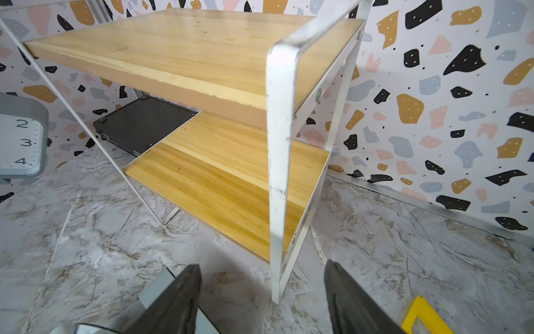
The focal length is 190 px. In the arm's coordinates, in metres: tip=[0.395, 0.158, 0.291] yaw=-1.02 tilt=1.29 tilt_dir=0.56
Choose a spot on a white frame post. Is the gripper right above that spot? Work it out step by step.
White frame post: pixel (279, 145)
Going straight down, the gripper lands: below the image
Gap right in the image ≈ 0.008 m
Gap up in the image ≈ 0.034 m
Image right, in the arm's axes = (cos(yaw), sin(yaw)) = (cos(-1.02), sin(-1.02)) = (0.523, -0.852)
Image up, in the arm's axes = (-sin(yaw), cos(yaw)) = (0.852, 0.523)
Move = gap right * image right + gap up * image up = 0.008 * (0.523, -0.852) + 0.034 * (0.852, 0.523) = (0.033, 0.011) m
Target = tip + move = (0.395, 0.158) + (0.033, 0.011) = (0.428, 0.169) m
Distance to move = sqrt(0.033^2 + 0.011^2) = 0.035 m
Lined up (within 0.02 m)? 0.035 >= 0.02, so no
